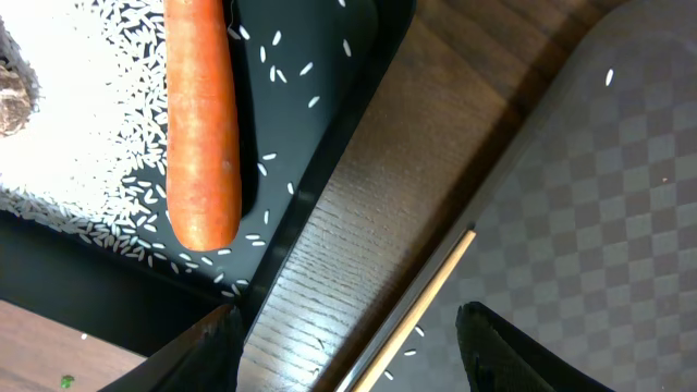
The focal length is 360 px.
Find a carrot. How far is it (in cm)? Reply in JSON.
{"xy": [204, 199], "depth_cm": 14.2}
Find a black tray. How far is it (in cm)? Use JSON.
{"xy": [132, 303], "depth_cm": 16.3}
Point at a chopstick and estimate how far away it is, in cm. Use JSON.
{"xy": [400, 333], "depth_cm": 18.9}
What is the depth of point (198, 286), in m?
0.184
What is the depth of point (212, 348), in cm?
7.6
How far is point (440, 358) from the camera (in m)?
0.196
